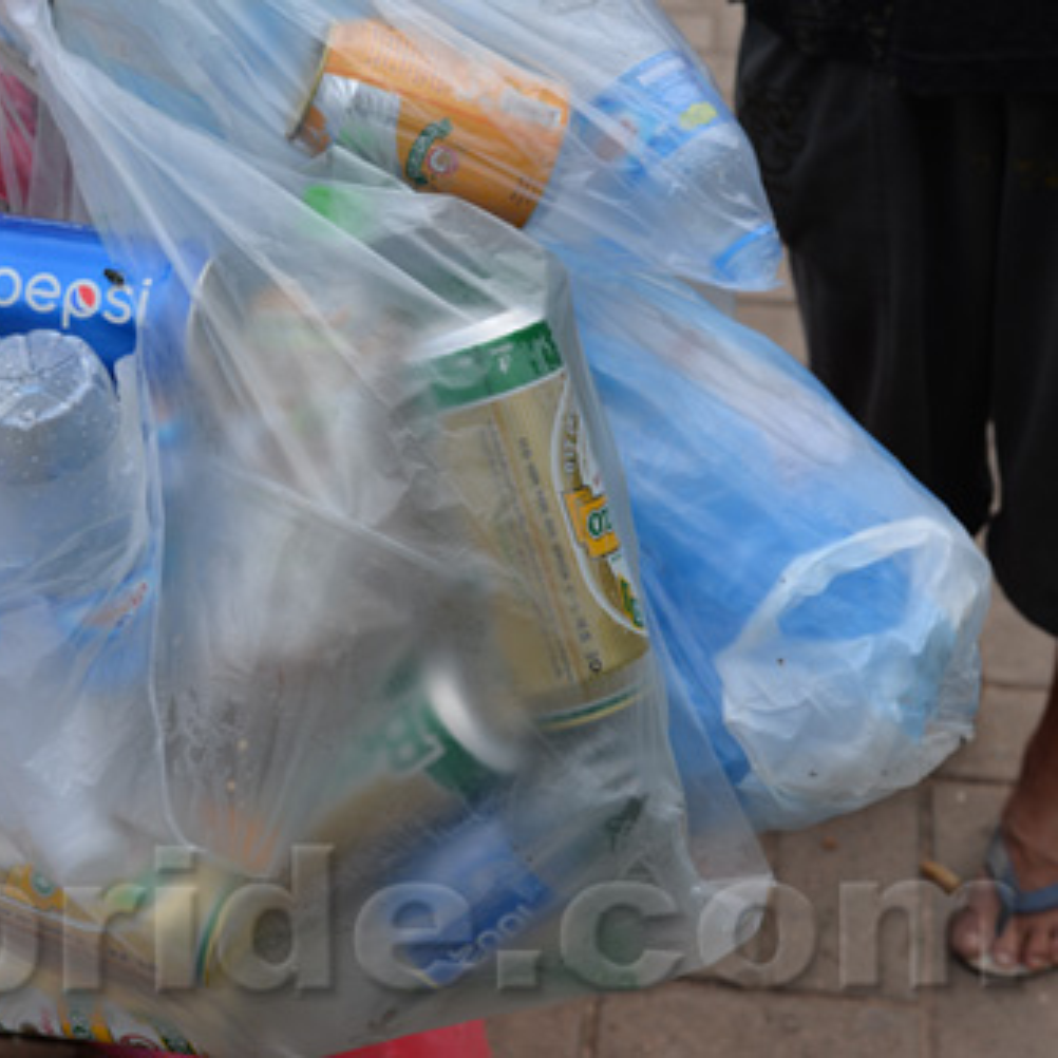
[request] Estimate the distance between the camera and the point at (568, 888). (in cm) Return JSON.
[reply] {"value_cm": 80.4}
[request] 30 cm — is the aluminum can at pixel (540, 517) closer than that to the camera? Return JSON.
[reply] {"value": false}
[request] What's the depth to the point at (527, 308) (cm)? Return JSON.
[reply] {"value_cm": 78.9}
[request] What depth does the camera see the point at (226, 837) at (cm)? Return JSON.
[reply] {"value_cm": 79.3}
